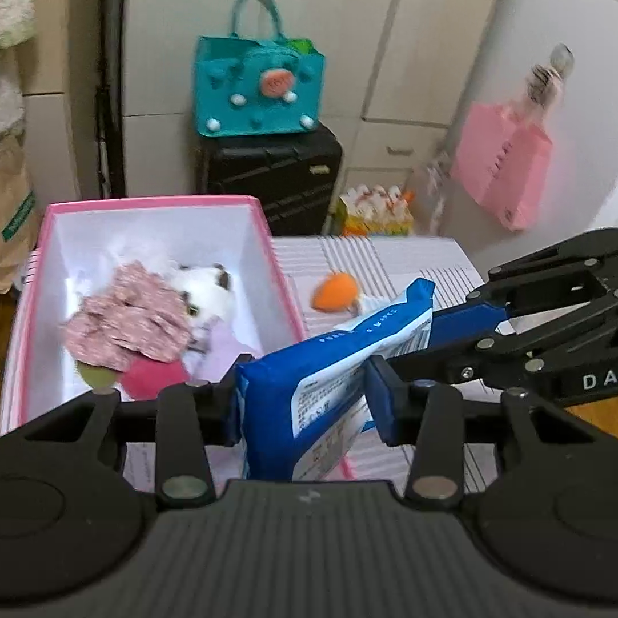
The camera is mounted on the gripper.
Would the camera flash's light be stronger by the time it reached the blue packet at [303, 410] than at the orange sponge?
a: no b: yes
-> b: yes
If something moved straight from the lens to each object at the same pace, which trip, to the blue packet at [303, 410] or the orange sponge, would be quicker?
a: the blue packet b: the orange sponge
-> a: the blue packet
